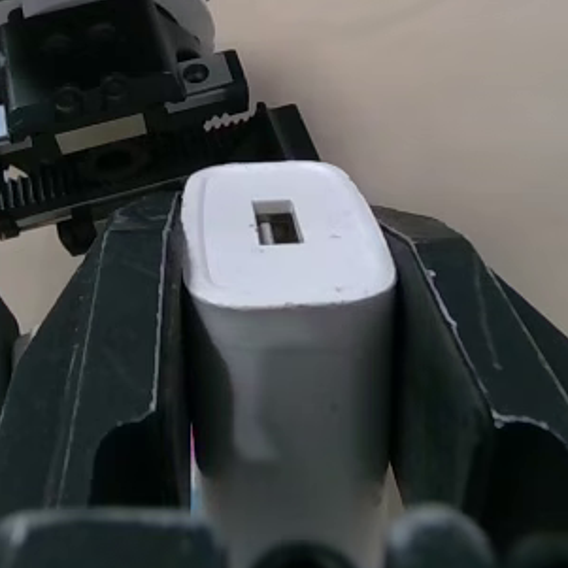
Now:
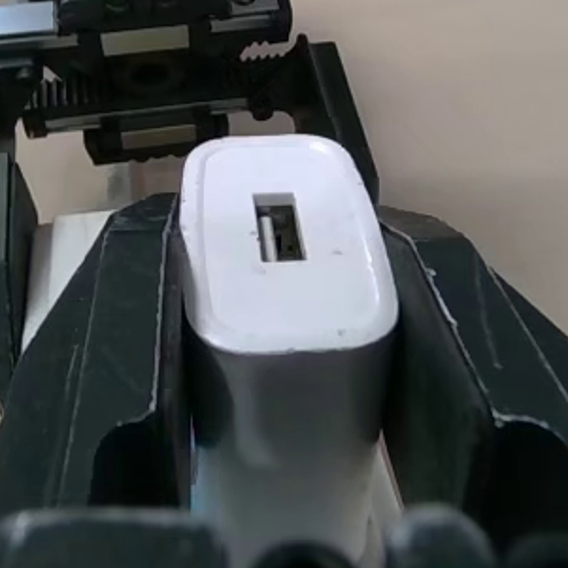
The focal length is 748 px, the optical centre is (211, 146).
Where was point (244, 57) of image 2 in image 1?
[208, 127]
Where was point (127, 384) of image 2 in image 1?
on the gripper
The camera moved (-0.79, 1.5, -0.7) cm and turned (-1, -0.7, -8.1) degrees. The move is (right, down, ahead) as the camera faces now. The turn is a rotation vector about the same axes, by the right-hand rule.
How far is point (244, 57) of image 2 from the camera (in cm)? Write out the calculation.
Match in image 1: (208, 127)
Lens distortion: small
With the camera's turn undone = (208, 127) rotated by (1, 0.7, 8.1) degrees = (221, 114)
Shift in y = 114 - 57 = 57 px
Pixels from centre = 114 - 146 = -32 px
Depth = (focal length * move down - pixels from centre * move ahead) / shift = (748 * 1.5 - (-32) * (-0.7)) / 57 = (1122 - 22.4) / 57 = 1099.6 / 57 = 19.3 cm
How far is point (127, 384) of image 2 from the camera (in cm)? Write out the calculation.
Match in image 1: it moves with the camera, so can't triangulate
Depth ~ 6.1 cm
